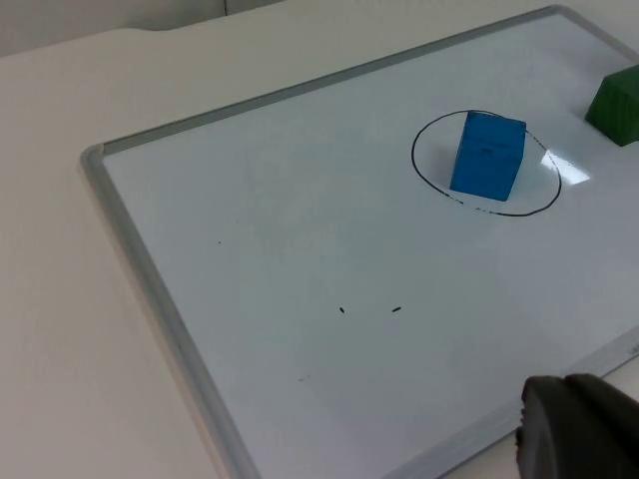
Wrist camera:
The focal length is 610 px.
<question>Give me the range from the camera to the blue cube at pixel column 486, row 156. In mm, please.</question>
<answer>494 millimeters.</answer>
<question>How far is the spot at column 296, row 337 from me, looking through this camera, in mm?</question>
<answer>436 millimeters.</answer>
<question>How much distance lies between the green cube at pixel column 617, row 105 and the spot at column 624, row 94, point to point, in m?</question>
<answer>0.012 meters.</answer>
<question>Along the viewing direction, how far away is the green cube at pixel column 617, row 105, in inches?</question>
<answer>22.3 inches.</answer>
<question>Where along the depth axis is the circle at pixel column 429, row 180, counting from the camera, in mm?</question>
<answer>546 millimeters.</answer>
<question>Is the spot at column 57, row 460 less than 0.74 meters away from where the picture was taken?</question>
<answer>Yes.</answer>
